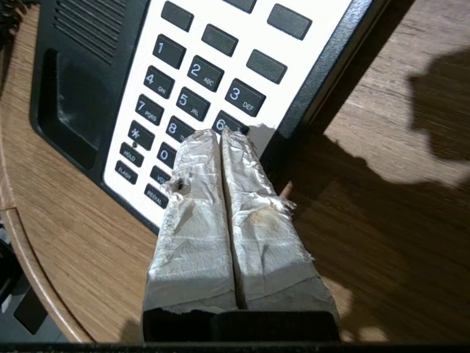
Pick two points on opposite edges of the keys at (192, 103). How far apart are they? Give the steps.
Physical span ≈ 1.5 cm
Edge pixels: (179, 95), (206, 112)
Apparent span = √((206 − 179)² + (112 − 95)²) = 32 px
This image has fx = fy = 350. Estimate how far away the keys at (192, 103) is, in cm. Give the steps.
Depth = focal length × physical span / apparent span = 350 × 1.5 / 32 = 16.4 cm
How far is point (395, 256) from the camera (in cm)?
16.3
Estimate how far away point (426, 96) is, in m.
0.143
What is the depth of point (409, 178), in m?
0.153
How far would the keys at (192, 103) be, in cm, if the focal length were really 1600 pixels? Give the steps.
Depth = focal length × physical span / apparent span = 1600 × 1.5 / 32 = 75.0 cm
